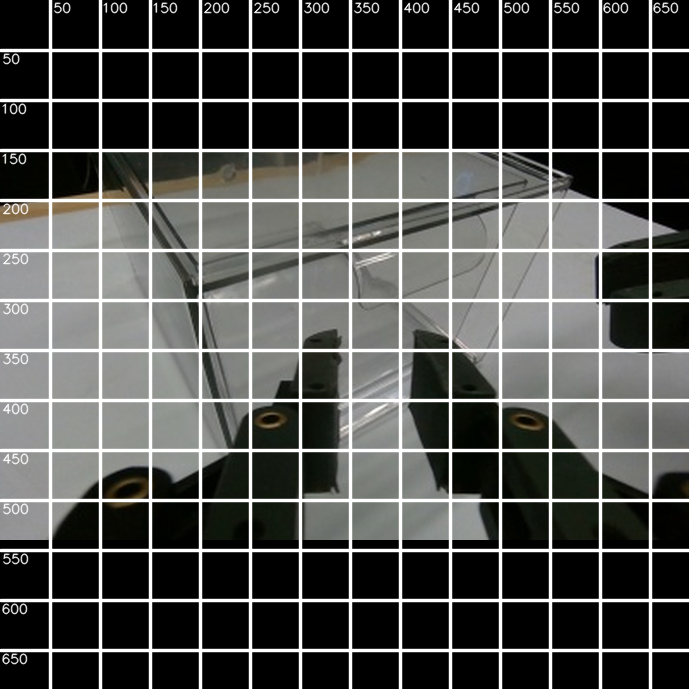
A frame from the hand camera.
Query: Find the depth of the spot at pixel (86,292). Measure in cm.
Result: 24.6 cm
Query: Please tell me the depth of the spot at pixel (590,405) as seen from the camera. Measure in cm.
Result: 21.6 cm
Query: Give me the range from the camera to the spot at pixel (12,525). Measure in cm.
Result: 14.5 cm
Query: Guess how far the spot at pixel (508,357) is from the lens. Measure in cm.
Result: 23.8 cm
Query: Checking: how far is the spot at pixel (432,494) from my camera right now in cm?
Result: 17.0 cm
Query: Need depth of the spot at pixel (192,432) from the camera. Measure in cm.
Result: 18.1 cm
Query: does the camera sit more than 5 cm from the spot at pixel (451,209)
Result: yes
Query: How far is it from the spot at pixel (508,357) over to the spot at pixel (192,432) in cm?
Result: 19.1 cm
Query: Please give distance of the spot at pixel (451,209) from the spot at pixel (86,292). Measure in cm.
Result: 24.3 cm
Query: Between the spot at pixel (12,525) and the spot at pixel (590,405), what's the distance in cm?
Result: 28.5 cm
